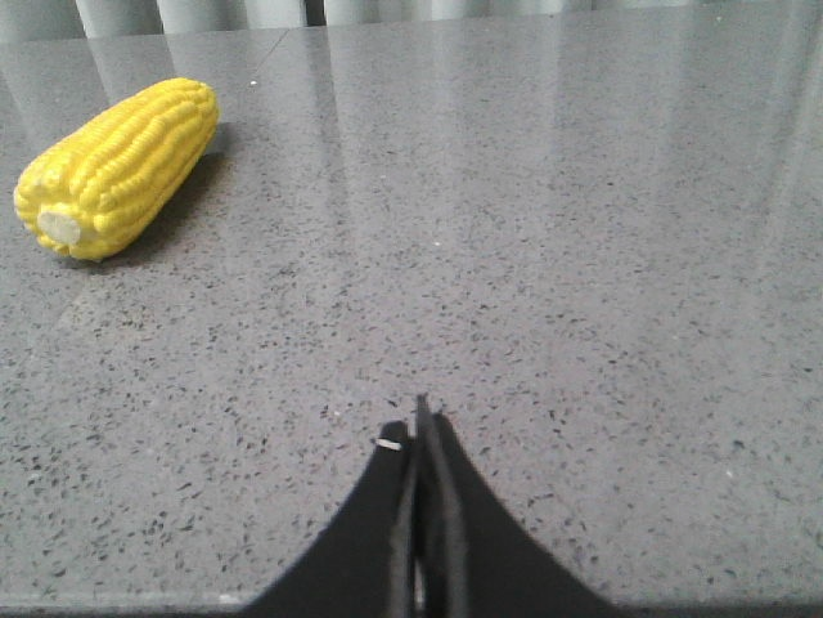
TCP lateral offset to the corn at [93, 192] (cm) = 13.2 to the left
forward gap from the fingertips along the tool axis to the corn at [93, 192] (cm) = 15.8
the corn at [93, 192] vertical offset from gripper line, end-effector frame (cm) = 1.9 up
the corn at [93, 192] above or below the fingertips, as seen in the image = above
